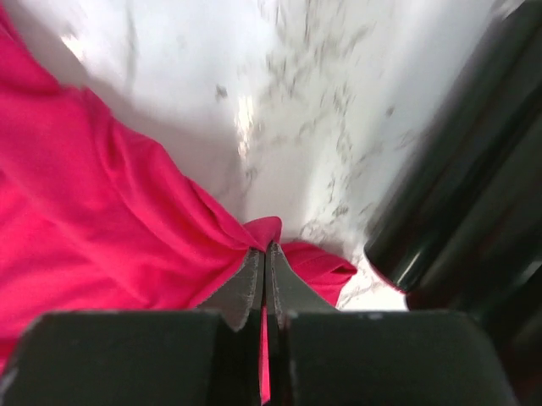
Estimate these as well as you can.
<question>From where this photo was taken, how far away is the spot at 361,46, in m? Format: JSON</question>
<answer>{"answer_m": 0.210}</answer>
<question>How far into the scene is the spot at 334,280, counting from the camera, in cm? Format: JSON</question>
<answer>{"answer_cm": 26.4}</answer>
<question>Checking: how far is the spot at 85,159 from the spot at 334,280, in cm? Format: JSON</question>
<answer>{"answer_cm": 19.7}</answer>
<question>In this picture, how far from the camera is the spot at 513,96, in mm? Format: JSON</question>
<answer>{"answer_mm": 186}</answer>
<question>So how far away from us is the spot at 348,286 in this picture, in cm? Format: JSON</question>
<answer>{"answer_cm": 30.3}</answer>
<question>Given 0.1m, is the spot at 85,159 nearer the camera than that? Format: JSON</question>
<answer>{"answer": false}</answer>
